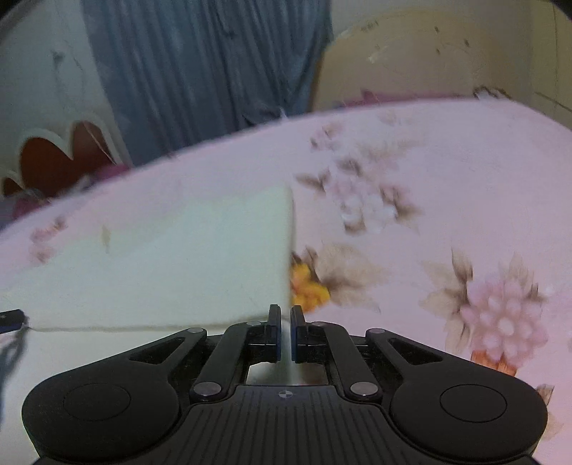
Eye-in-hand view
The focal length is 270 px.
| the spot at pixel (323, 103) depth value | 1397 mm. |
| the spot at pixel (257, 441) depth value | 41 mm. |
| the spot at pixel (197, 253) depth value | 261 mm. |
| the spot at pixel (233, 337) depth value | 89 mm. |
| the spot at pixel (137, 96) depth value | 1189 mm. |
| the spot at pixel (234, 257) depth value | 243 mm. |
